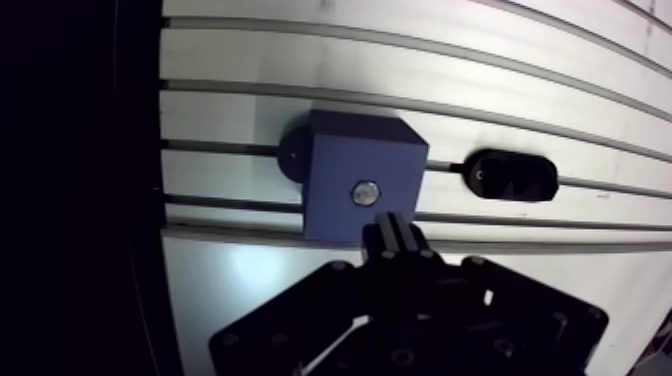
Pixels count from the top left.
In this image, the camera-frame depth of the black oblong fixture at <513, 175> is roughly 31.6 centimetres.
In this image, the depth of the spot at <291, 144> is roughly 29.7 centimetres.
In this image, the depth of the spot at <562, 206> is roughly 35.1 centimetres.
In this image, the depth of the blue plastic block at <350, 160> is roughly 24.0 centimetres.
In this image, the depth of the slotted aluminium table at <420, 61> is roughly 28.3 centimetres.
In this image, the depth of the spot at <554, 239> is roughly 37.0 centimetres.
